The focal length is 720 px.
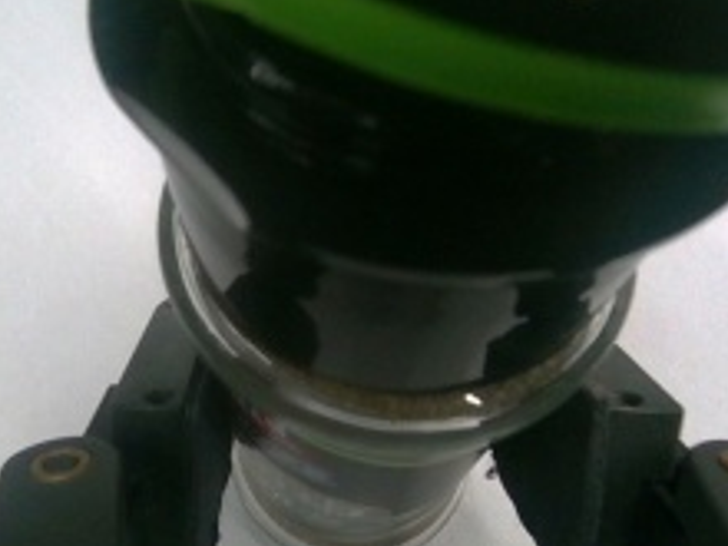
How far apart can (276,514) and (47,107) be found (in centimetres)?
12.1

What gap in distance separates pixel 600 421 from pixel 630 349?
0.08 metres

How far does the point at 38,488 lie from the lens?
5.9 cm

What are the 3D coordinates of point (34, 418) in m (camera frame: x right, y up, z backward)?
(-0.063, -0.028, -0.131)

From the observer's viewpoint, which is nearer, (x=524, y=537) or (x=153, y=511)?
(x=153, y=511)

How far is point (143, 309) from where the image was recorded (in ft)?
0.47

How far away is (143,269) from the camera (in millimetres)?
149

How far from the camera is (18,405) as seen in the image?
0.13 m

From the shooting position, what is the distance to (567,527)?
7.9 cm

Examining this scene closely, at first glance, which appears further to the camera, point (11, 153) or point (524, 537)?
point (11, 153)

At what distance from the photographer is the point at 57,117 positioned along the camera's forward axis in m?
0.17

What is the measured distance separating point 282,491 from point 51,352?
0.249 feet

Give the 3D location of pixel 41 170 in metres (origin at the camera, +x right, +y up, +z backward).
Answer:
(-0.074, 0.024, -0.159)

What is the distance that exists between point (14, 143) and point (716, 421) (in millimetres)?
160

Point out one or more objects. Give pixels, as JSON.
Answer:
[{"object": "glass jar", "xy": [425, 120]}]

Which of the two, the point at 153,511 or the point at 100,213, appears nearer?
the point at 153,511

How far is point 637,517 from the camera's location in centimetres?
7.4

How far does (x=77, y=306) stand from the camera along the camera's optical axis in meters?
0.14
